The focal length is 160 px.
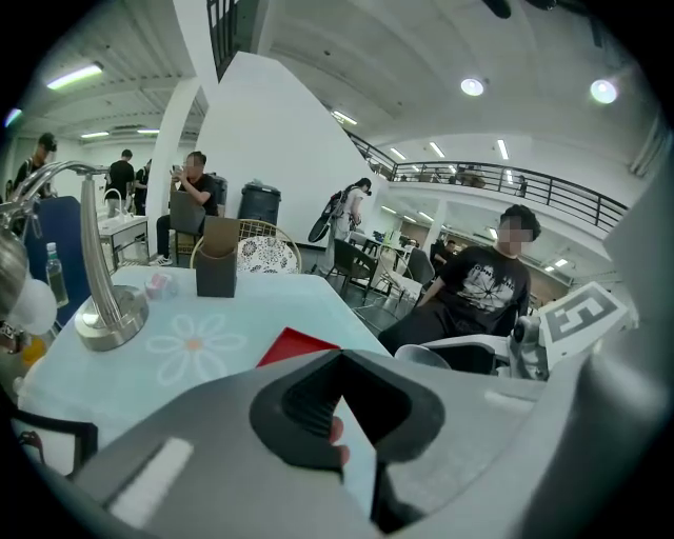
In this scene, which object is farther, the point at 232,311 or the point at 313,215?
the point at 313,215

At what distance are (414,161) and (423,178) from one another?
0.75 m

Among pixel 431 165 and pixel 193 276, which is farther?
pixel 431 165

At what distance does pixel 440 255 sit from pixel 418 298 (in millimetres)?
2320

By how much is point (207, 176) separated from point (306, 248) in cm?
223.5

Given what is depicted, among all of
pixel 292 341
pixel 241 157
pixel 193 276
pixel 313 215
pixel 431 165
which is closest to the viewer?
pixel 292 341

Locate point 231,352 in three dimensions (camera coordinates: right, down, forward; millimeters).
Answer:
(-160, 121, 195)

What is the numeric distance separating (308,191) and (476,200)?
381.2 cm

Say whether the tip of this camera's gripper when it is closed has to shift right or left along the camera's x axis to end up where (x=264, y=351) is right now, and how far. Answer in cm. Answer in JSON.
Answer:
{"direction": "left", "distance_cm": 12.3}

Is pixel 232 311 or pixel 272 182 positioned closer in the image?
pixel 232 311

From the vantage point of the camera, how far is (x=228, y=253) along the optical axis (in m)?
0.31

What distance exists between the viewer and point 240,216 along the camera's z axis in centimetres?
200.1

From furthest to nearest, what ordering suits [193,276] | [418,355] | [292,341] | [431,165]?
1. [431,165]
2. [193,276]
3. [292,341]
4. [418,355]

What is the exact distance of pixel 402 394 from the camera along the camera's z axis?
0.05 meters

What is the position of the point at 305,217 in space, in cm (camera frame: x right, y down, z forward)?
(-64.0, -104.4, 297.6)

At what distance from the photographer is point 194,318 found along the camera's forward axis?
218 millimetres

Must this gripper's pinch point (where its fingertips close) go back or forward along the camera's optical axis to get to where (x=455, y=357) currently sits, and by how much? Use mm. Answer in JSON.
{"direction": "forward", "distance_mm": 40}

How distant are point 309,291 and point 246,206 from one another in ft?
7.02

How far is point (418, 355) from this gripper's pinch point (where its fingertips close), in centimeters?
12.0

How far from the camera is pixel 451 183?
3643 mm

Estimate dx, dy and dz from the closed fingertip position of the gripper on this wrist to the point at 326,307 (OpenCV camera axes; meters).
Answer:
(-0.037, 0.037, 0.272)

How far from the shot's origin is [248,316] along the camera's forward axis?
274mm

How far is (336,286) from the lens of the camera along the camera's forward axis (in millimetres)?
2104

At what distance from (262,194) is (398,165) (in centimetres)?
476.1

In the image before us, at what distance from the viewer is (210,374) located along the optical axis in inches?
5.98

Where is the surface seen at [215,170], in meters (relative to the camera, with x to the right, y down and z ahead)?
(-1.928, -1.581, 1.868)

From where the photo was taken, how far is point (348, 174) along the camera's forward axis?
9.976ft
